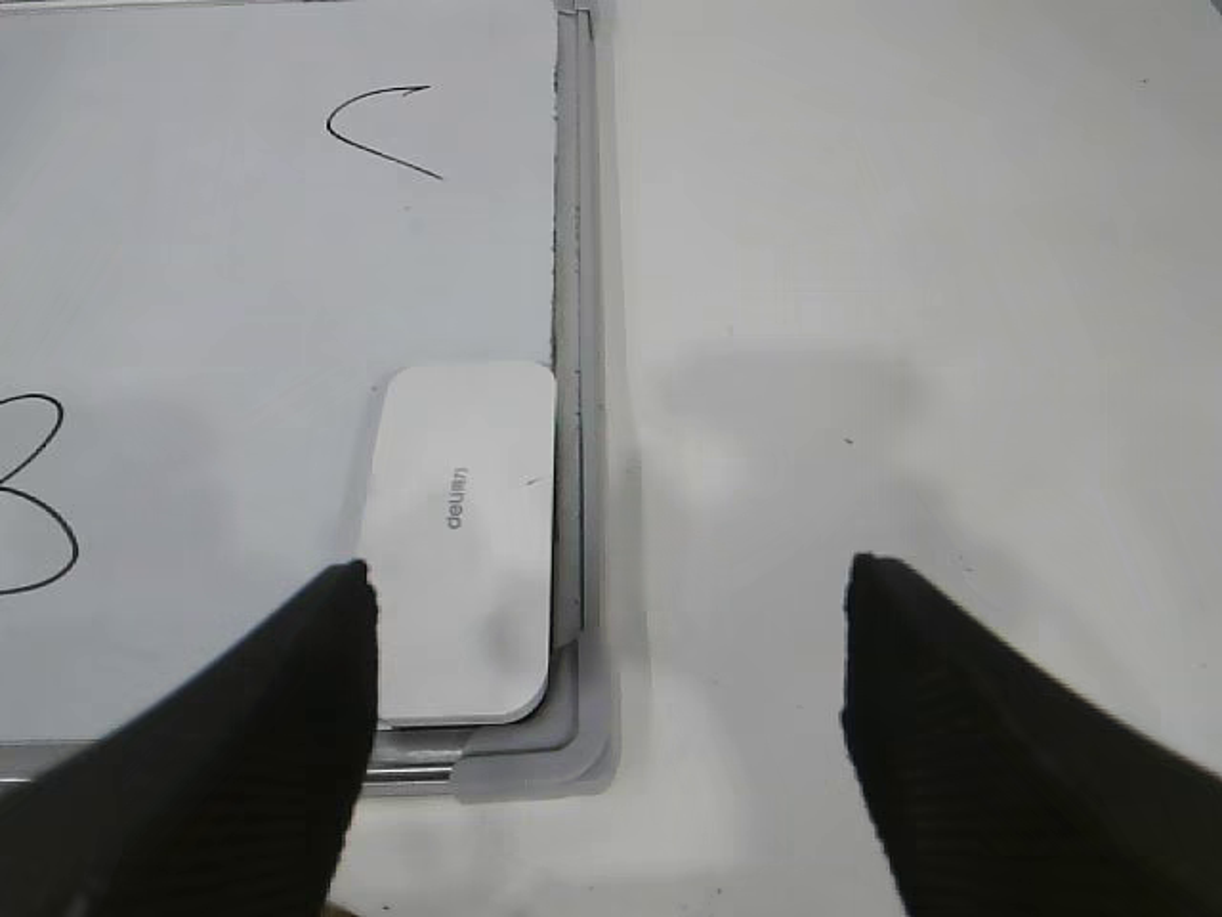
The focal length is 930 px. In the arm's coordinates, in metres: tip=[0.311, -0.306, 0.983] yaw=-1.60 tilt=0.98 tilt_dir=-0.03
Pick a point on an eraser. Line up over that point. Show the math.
Eraser: pixel (466, 543)
Spot straight below the gripper: (600, 840)
Error right in the image ≈ -0.041 m
Error up in the image ≈ 0.082 m
Image right, in the arm's axes = (cos(yaw), sin(yaw)) = (cos(-1.60), sin(-1.60)) = (-0.029, -1.000)
Image up, in the arm's axes = (-sin(yaw), cos(yaw)) = (1.000, -0.029)
Move = error right · image right + error up · image up = -0.041 · (-0.029, -1.000) + 0.082 · (1.000, -0.029) = (0.083, 0.039) m
Goal = tip + move = (0.311, -0.306) + (0.083, 0.039) = (0.394, -0.267) m
Distance to move = √(0.083² + 0.039²) = 0.092 m
Lined up to begin with (within 0.02 m)? 0.092 ≥ 0.02, so no
